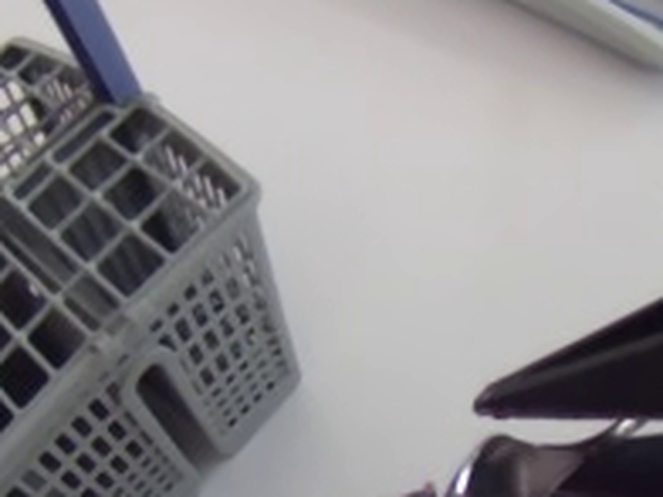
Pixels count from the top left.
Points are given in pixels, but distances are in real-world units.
Give an estimate of the distance between the spot at <495, 262> and the spot at <126, 434>. Close to 18.4 centimeters.
Which of the two, the spot at <238, 1> or the spot at <495, 262>, is further from the camera? The spot at <238, 1> sits farther back.
Which one is farther, camera-wise: the spot at <167, 140> or the spot at <586, 1>? Looks like the spot at <586, 1>.
is the spot at <28, 366> further away than 9 centimeters from cam
Yes or no? Yes
